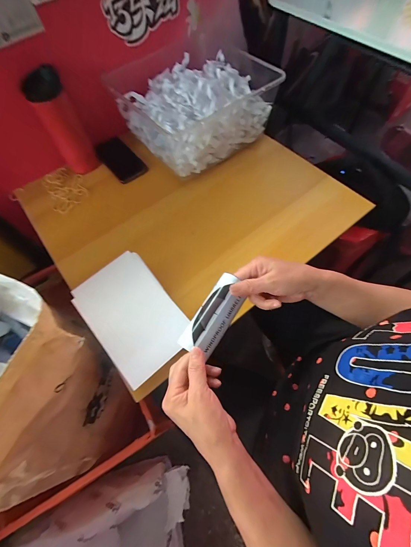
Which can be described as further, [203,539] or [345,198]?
[203,539]

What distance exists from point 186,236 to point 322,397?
0.378m

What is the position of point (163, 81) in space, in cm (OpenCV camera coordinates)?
(-9.8, -44.6, 57.6)

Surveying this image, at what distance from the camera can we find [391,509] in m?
0.163

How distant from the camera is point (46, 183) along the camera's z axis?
607mm

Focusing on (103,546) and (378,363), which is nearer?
(378,363)

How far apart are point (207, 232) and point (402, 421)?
1.429 feet

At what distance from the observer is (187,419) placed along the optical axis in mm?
277

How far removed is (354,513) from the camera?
0.592ft

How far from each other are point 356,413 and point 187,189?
495 millimetres

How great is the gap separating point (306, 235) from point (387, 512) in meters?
0.442

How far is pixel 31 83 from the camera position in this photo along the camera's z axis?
46.6cm

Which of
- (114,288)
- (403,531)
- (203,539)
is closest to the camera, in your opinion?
(403,531)

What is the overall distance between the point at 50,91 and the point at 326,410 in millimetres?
683

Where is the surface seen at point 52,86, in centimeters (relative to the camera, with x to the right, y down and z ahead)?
(-28.9, -35.5, 47.1)

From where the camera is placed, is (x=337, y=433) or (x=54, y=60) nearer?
(x=337, y=433)

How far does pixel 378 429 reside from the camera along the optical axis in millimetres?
201

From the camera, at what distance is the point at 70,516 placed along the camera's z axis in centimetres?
62.7

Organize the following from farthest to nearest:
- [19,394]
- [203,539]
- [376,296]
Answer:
[203,539], [376,296], [19,394]

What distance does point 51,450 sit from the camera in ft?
1.258

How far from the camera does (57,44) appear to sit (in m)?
0.520

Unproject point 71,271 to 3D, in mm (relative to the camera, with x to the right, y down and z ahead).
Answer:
(-283, -5, 526)

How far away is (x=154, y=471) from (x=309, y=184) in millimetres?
832
